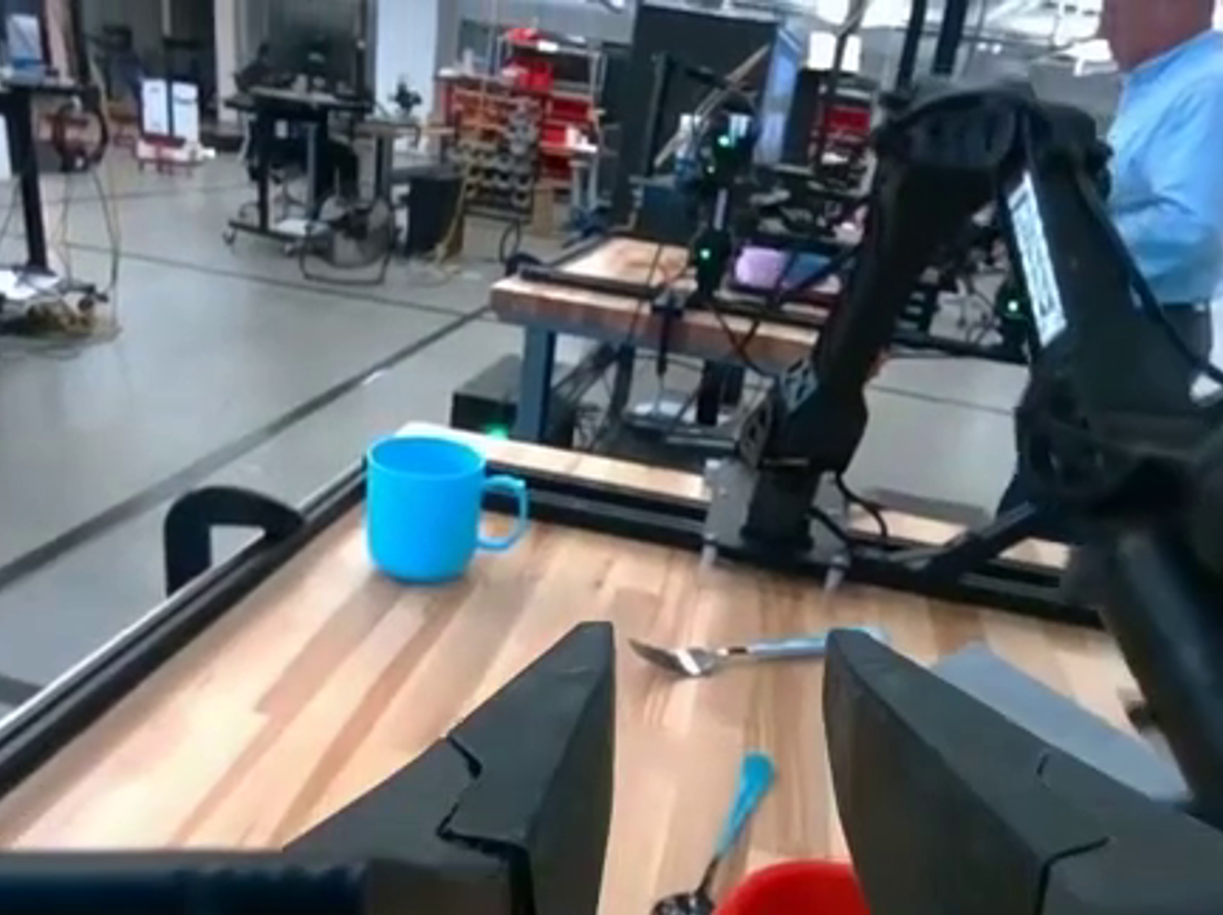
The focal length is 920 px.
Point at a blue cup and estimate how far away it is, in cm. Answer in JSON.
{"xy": [427, 470], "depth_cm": 70.5}
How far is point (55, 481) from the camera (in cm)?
266.0
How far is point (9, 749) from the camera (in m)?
0.454
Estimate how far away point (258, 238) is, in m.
5.875
